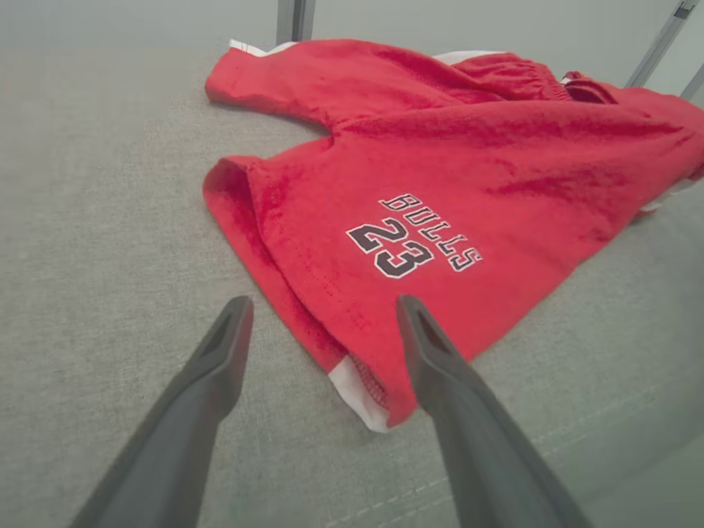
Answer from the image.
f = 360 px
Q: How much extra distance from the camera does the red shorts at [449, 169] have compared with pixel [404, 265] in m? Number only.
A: 0.062
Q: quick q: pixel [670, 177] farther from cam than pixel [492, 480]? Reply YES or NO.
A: YES
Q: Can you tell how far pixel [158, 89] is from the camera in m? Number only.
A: 0.251
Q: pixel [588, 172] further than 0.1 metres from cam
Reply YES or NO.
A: YES
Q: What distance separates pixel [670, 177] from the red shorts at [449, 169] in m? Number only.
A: 0.135
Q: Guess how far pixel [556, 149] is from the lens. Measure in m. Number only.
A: 0.239
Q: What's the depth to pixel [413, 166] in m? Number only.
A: 0.228
